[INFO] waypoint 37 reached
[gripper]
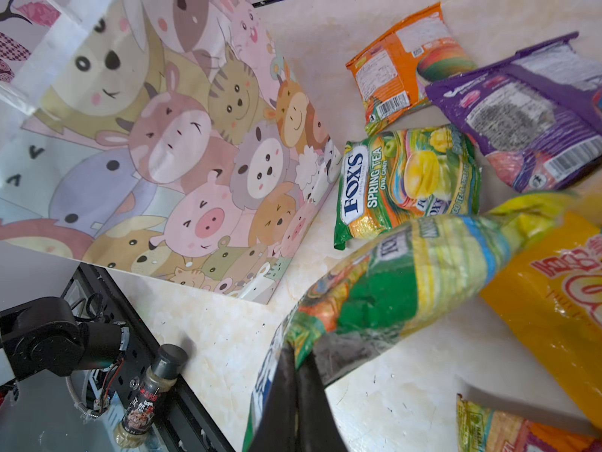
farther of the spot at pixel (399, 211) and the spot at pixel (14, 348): the spot at pixel (14, 348)
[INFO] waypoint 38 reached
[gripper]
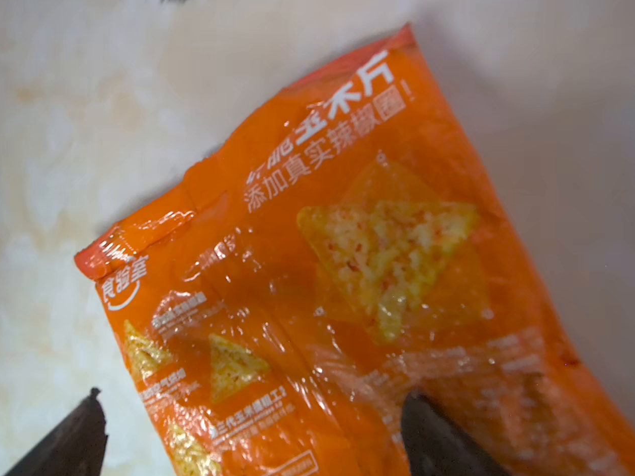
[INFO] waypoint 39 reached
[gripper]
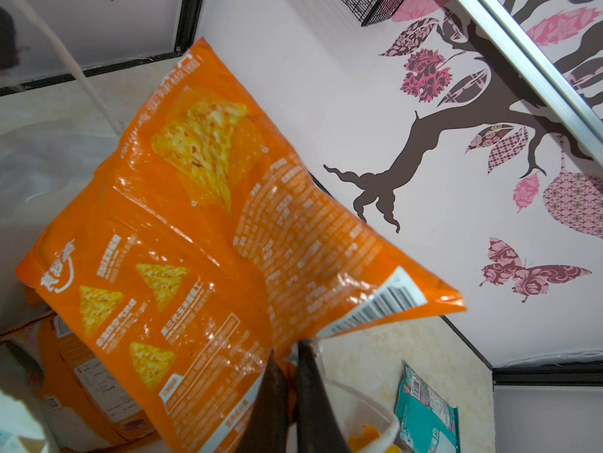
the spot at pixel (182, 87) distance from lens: 10 cm
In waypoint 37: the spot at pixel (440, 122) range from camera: 30 cm
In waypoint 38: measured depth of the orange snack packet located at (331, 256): 10 cm
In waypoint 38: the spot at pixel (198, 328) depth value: 11 cm
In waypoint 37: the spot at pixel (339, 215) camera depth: 29 cm
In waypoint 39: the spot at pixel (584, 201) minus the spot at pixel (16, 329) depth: 29 cm
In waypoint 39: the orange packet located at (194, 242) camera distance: 10 cm
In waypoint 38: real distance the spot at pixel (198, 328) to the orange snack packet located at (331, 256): 5 cm
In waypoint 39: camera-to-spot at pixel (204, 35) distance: 60 cm
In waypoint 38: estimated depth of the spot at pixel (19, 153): 13 cm
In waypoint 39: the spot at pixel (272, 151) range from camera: 9 cm
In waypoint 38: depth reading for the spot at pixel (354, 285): 10 cm
